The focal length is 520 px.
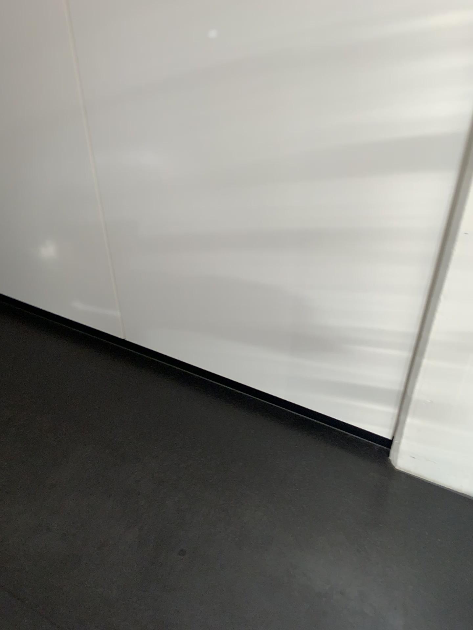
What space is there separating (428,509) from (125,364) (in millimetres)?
1250

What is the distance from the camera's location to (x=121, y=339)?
217 centimetres

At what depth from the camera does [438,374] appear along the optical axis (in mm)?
1450

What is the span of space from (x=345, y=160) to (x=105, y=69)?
0.75m

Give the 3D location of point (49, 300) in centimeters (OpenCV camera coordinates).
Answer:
(-82, -6, 229)

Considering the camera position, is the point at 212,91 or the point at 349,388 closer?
the point at 212,91

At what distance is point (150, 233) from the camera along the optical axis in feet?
5.80

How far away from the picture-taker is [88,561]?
1474 mm

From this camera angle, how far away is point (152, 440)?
1.82 metres

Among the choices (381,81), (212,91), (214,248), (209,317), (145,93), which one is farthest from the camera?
(209,317)

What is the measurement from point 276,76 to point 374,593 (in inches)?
53.5

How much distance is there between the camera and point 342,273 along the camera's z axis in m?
1.48

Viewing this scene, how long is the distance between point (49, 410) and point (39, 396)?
10 cm

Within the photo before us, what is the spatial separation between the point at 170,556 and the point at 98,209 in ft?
3.76

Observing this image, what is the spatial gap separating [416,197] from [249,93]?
50 cm

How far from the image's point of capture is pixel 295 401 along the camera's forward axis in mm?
1871

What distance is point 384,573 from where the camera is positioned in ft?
4.73

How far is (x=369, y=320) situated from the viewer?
153 centimetres

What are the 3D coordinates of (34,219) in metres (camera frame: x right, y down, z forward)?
(-0.79, -0.37, 2.04)

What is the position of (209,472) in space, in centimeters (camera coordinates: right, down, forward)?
(-9, 52, 171)

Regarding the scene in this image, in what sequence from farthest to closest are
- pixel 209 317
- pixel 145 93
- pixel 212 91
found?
pixel 209 317 → pixel 145 93 → pixel 212 91

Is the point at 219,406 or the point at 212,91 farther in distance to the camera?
the point at 219,406

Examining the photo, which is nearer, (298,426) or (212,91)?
(212,91)
